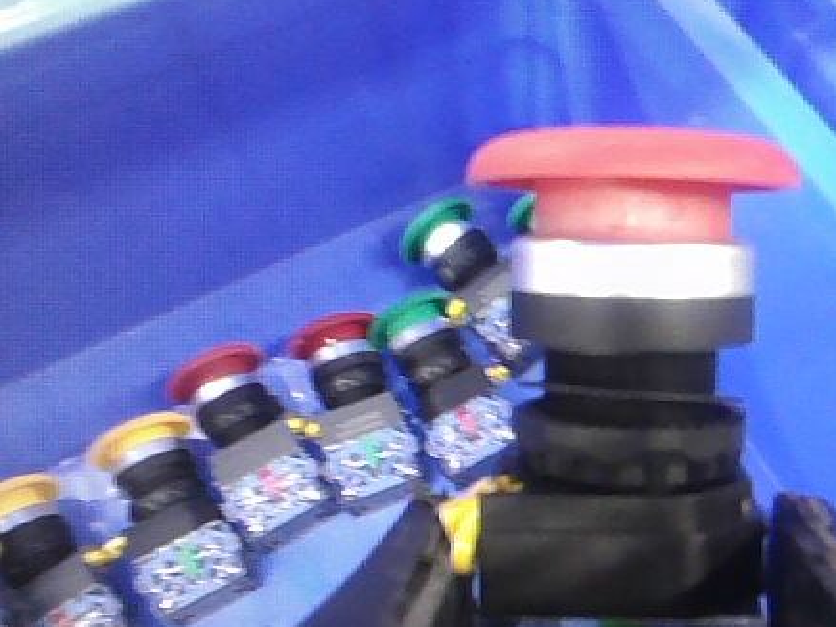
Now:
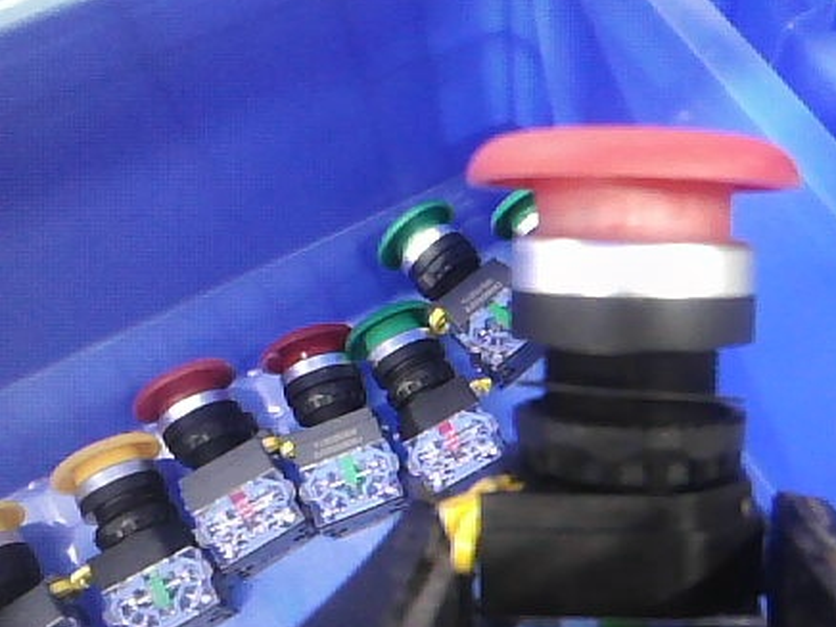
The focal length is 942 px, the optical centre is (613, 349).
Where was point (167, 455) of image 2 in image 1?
[197, 434]
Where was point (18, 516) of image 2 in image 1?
[54, 490]
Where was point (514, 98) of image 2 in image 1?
[536, 101]
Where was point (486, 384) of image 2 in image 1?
[501, 373]
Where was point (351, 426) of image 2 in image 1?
[374, 409]
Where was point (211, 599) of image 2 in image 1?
[238, 570]
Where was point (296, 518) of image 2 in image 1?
[319, 496]
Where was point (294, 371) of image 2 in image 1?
[320, 356]
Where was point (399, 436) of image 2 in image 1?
[419, 419]
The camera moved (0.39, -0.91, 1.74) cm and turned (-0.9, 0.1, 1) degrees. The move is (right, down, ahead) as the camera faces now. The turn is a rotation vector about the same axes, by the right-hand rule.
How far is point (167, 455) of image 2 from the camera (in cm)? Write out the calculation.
Match in image 1: (197, 434)
Lens distortion: small
With the camera's turn undone = (197, 434) rotated by (0.9, -0.1, -1) degrees = (197, 426)
Parallax in x = 197 - 167 = 30 px
Pixels from centre = 197 - 613 = -416 px
Depth = (focal length × move right - pixels from centre × move ahead) / parallax = (942 × 0.39 - (-416) × 1.74) / 30 = (367.38 - (-723.84)) / 30 = 1091.22 / 30 = 36.4 cm
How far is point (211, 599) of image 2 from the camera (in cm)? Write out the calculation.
Match in image 1: (238, 570)
Lens distortion: small
With the camera's turn undone = (238, 570) rotated by (0.9, -0.1, -1) degrees = (241, 561)
Parallax in y = 561 - 599 = -38 px
Pixels from centre = 561 - 349 = 212 px
Depth = (focal length × move down - pixels from centre × move ahead) / parallax = (942 × (-0.91) - 212 × 1.74) / (-38) = (-857.22 - 368.88) / (-38) = -1226.1 / (-38) = 32.3 cm
